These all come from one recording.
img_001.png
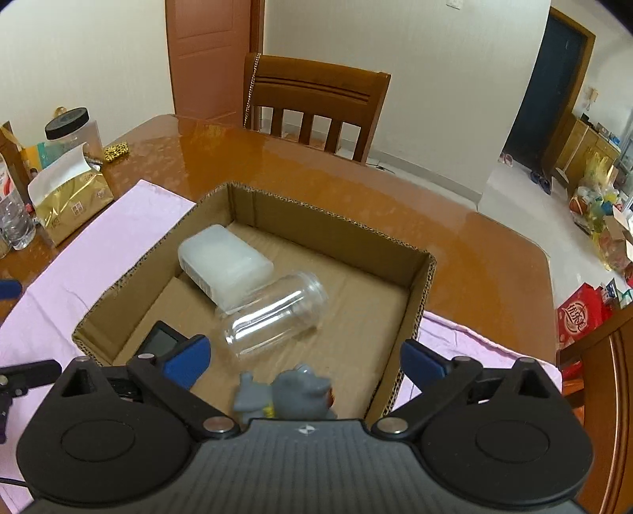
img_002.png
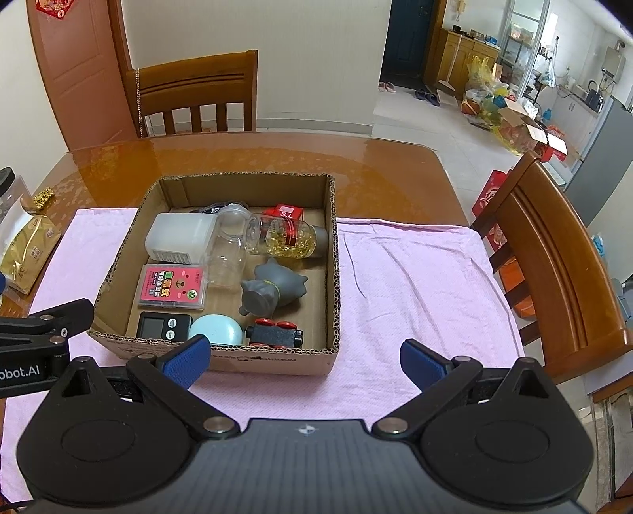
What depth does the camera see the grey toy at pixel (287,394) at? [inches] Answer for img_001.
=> 8.0 inches.
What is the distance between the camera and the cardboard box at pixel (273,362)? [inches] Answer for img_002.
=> 10.3 inches.
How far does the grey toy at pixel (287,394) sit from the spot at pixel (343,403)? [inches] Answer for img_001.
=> 2.7 inches.
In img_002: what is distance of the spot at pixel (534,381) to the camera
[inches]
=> 2.6 inches.
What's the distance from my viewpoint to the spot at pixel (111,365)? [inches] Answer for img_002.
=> 11.5 inches.
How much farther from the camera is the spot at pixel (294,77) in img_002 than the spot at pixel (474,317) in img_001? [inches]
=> 55.1 inches.
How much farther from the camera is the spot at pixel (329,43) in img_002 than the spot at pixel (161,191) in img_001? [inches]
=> 42.3 inches.
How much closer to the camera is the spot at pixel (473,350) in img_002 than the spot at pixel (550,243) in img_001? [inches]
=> 53.9 inches.
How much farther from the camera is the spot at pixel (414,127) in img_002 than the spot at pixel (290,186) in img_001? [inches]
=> 69.6 inches.
